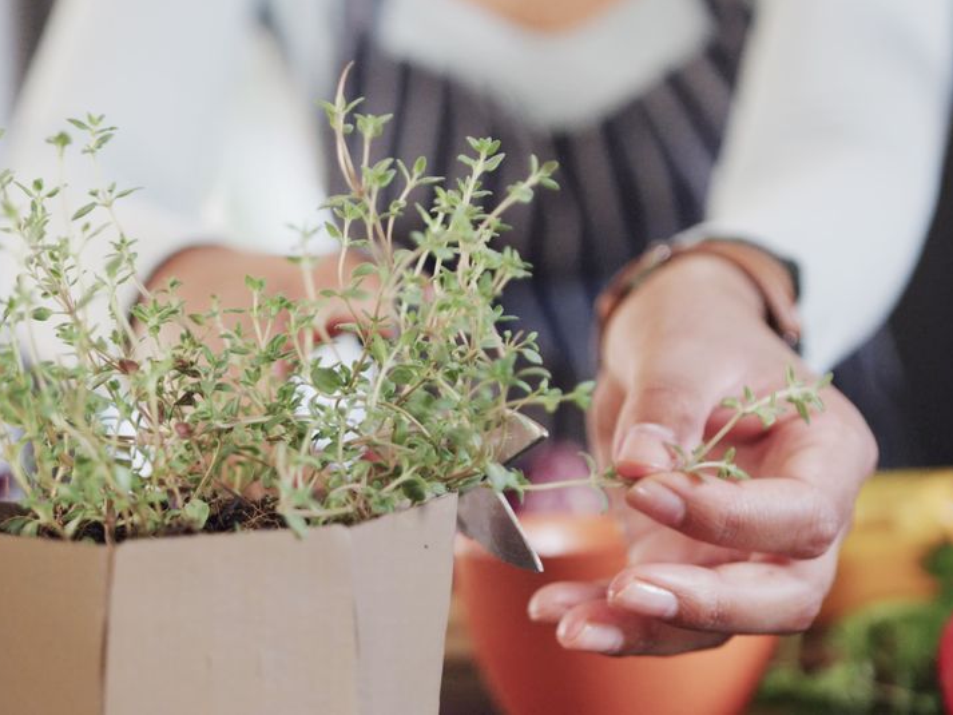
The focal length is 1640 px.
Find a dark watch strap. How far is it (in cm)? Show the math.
Location: (734, 257)
Endpoints: (618, 273), (798, 285)
Apparent size = sqrt((798 - 618)**2 + (285 - 273)**2) = 180 px
True size ~ 4.9 cm
Depth = focal length * true size / apparent size = 1640 * 4.9 / 180 = 44.6 cm
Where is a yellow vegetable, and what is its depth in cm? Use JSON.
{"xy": [900, 536], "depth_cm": 58.0}
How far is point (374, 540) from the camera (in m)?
0.273
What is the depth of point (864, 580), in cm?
55.1
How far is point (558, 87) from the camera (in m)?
0.778
